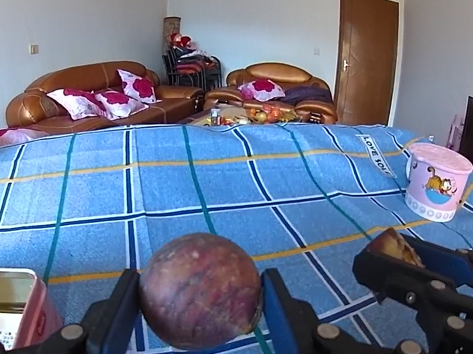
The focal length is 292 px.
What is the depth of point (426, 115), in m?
2.575
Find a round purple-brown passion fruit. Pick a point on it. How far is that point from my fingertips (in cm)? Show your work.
Where the fingertips would meet: at (199, 277), depth ≈ 13.1 cm
Round purple-brown passion fruit: at (200, 289), depth ≈ 9.6 cm
Ahead = object depth - fingertip depth = 9.6 - 13.1 = -3.5 cm
Right of the fingertips ≈ 0.0 cm
Down from the fingertips ≈ -0.5 cm
Straight-line distance = sqrt(ahead^2 + right^2 + down^2) = sqrt((-3.5)^2 + 0.0^2 + (-0.5)^2) = 3.5 cm
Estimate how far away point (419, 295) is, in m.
0.087
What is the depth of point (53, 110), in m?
1.995
